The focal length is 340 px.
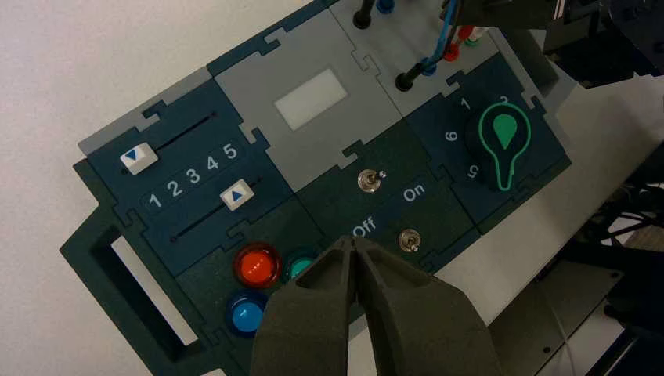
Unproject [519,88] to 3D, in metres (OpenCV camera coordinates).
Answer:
(0.149, -0.079, 0.266)

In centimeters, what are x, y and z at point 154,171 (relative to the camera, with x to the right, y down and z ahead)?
(-11.7, -1.1, 22.4)

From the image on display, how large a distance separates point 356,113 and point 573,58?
136 millimetres

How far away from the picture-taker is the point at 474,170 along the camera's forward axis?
257 millimetres

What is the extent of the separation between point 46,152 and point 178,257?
0.179 metres

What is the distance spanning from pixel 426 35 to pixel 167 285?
25.8 centimetres

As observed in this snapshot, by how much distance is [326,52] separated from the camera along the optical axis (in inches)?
9.64

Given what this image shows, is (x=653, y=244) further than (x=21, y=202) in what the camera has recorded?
Yes

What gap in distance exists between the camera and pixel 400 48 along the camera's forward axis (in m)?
0.253

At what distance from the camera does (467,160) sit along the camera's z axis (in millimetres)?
257

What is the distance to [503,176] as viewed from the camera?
240mm

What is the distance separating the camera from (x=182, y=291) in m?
0.225

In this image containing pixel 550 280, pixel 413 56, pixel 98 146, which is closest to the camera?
pixel 98 146

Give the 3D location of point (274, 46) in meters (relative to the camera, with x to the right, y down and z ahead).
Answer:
(-0.040, -0.100, 0.239)

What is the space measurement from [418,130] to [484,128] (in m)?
0.045

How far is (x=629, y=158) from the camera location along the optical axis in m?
0.378

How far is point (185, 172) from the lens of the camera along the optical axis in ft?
0.746

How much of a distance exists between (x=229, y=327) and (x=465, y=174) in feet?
0.659

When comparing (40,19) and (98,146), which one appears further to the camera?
(40,19)

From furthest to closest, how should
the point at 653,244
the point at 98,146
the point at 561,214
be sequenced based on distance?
1. the point at 653,244
2. the point at 561,214
3. the point at 98,146

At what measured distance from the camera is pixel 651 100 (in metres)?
0.385

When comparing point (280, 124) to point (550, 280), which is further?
point (550, 280)

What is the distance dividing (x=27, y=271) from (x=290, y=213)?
243mm
